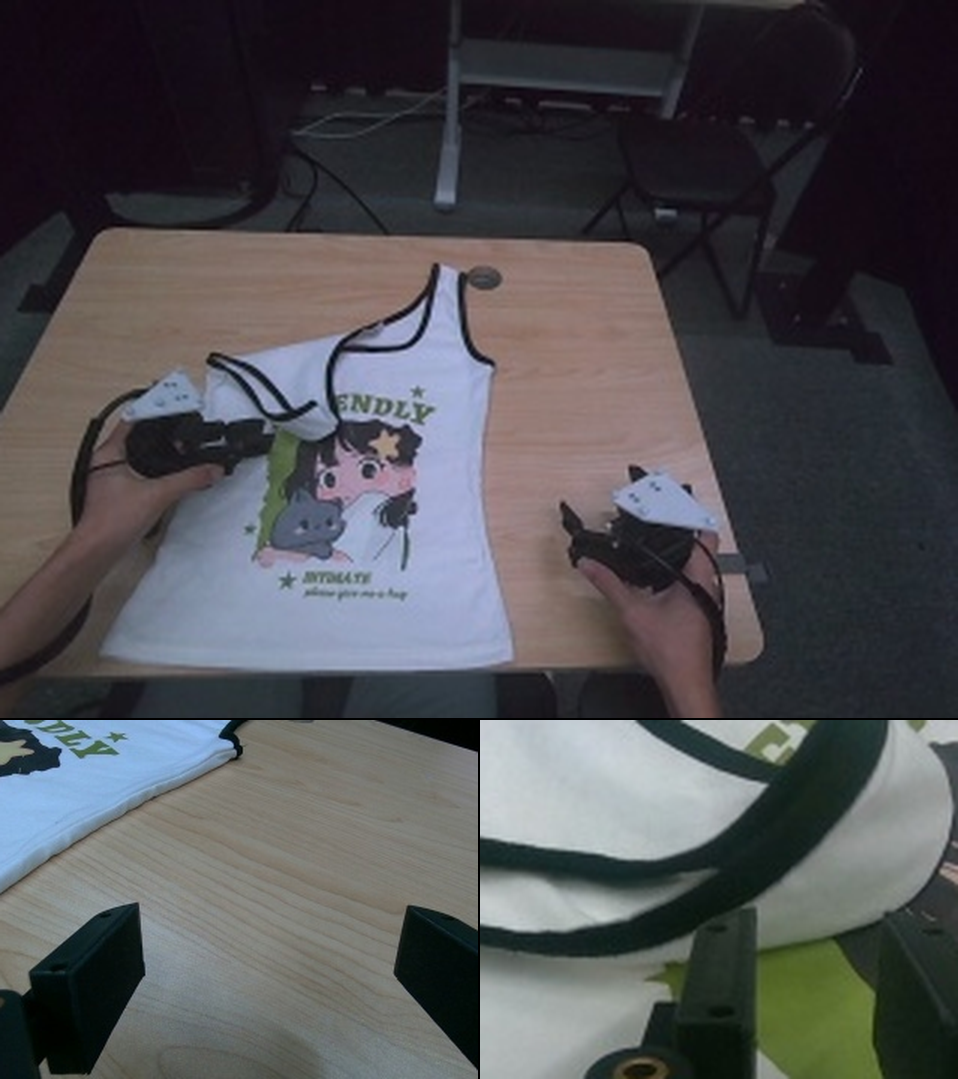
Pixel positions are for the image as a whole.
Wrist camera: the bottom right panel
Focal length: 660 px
Checking: how far is point (703, 1038) from my camera right now? Give it in inches.
Answer:
Approximately 2.8 in.
Checking: how far is point (633, 1044) from my camera right now? Give it in inches.
Answer:
Approximately 4.9 in.
Checking: how far is point (563, 779) from my camera right now? Give it in inches.
Answer:
Approximately 6.7 in.
Checking: how far is point (575, 864) from my camera right now? Give it in inches.
Answer:
Approximately 5.9 in.
Checking: how far is point (503, 1074) from my camera right now? Give it in inches.
Answer:
Approximately 4.8 in.
